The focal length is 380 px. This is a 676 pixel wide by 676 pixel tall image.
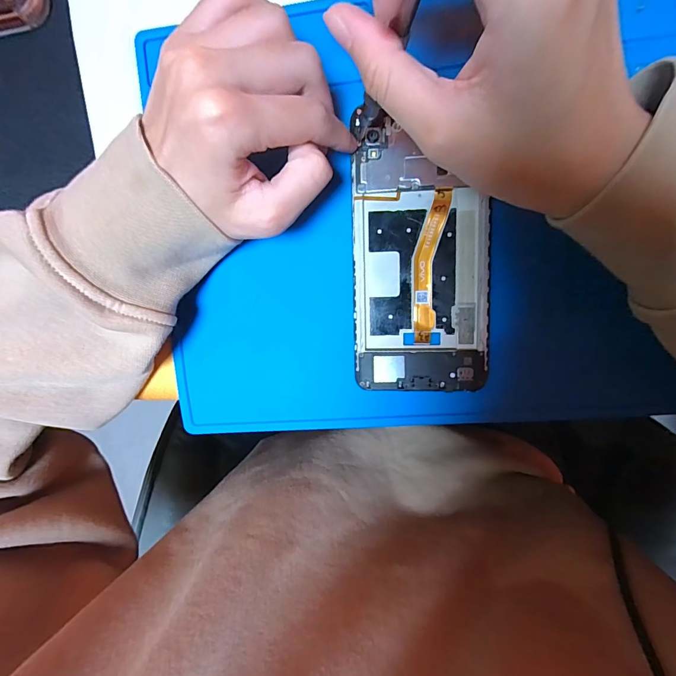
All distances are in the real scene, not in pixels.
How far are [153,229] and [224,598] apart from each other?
189 millimetres

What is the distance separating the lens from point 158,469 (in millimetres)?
441

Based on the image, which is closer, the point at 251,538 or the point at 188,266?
the point at 188,266

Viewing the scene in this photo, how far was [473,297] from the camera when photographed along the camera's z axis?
0.664ft

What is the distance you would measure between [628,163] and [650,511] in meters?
0.459

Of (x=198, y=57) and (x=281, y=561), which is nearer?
(x=198, y=57)

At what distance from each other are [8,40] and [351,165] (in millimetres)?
215

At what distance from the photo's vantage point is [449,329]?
206 millimetres

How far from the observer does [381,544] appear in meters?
0.298

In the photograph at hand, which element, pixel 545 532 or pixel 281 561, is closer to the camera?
pixel 281 561

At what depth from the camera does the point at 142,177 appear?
163mm

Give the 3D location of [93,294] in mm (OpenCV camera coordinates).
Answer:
(-114, -20, 177)

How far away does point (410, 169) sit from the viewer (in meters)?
0.194

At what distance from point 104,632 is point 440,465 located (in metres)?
0.279

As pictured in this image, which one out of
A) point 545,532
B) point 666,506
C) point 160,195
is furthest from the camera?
point 666,506

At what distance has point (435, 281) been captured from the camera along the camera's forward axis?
0.668ft

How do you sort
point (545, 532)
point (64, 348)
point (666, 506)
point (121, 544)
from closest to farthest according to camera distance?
point (64, 348) < point (121, 544) < point (545, 532) < point (666, 506)

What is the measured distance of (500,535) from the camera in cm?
32.3

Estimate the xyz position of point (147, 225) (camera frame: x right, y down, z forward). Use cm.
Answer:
(-8.5, -5.0, 16.8)

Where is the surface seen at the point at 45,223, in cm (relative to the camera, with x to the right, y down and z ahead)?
(-13.0, -5.1, 16.9)

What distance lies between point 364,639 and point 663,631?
0.546 feet

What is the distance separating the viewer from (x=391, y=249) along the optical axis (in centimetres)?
20.5
